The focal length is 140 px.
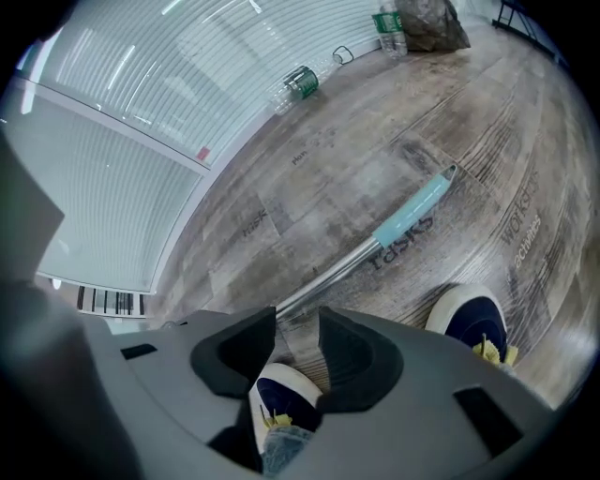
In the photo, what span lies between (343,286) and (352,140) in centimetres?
25.7

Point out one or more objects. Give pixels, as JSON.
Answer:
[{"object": "handle", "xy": [330, 274]}]

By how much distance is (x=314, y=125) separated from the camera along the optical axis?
28.8 centimetres

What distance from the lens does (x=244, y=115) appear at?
1.280ft

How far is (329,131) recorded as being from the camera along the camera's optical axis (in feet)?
0.847

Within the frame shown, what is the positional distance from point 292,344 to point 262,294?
101mm

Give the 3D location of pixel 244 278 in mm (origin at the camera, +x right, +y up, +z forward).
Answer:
(-114, -85, 279)

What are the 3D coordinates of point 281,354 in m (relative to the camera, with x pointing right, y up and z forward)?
(-0.028, -0.197, 0.198)

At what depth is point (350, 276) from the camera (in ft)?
0.591

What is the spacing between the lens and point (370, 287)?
0.164 metres

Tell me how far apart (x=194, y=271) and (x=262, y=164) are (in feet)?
1.363

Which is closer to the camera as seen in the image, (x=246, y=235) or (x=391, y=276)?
(x=391, y=276)

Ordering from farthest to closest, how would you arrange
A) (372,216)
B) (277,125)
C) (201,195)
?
(201,195) > (277,125) > (372,216)

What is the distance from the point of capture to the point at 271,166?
325mm

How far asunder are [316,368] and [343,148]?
0.372 m

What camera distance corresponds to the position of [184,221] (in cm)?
56.3

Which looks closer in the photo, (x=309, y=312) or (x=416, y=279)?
(x=416, y=279)

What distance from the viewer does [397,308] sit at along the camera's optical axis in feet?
0.463
